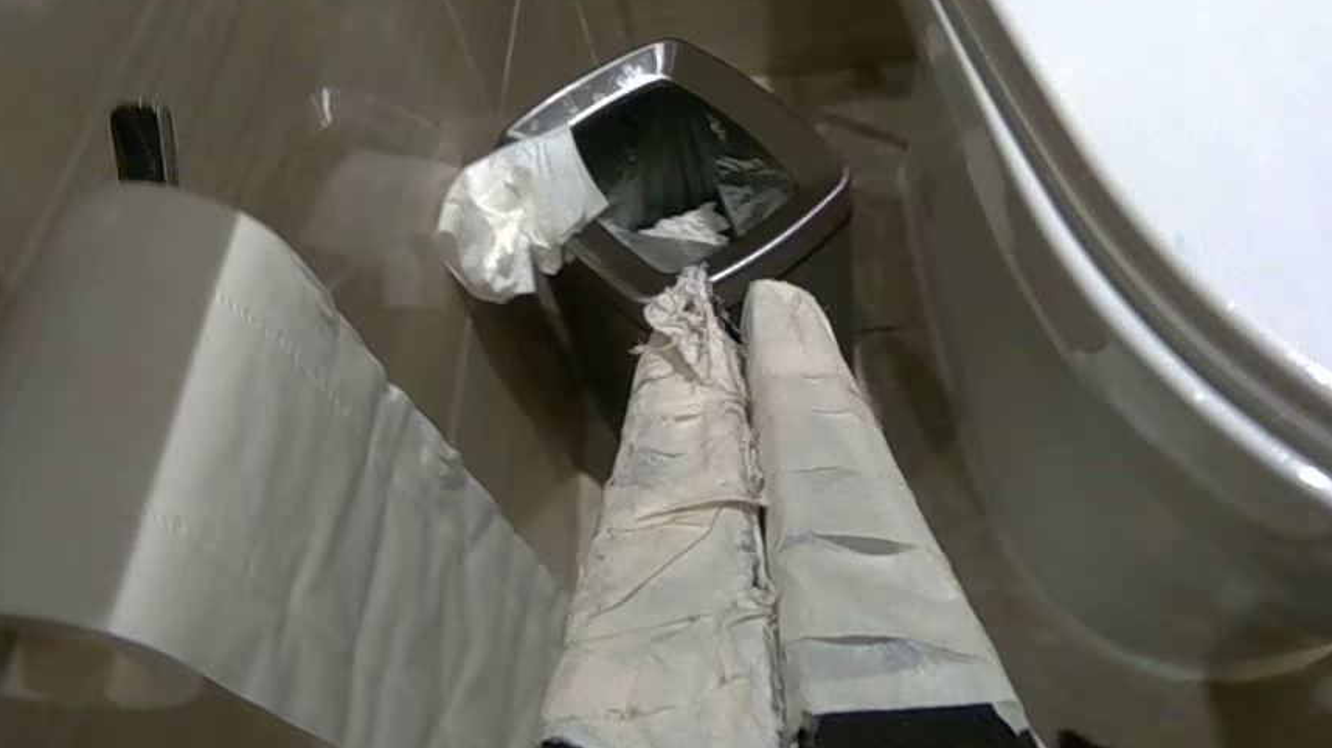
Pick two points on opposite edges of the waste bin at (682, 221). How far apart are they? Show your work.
Real span ≈ 18.6 cm
Endpoints: (567, 256), (848, 172)
Span in the image = √((848 - 567)² + (256 - 172)²) = 293 px
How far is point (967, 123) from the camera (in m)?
0.512
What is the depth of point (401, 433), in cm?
29.7
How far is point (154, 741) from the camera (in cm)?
32.6
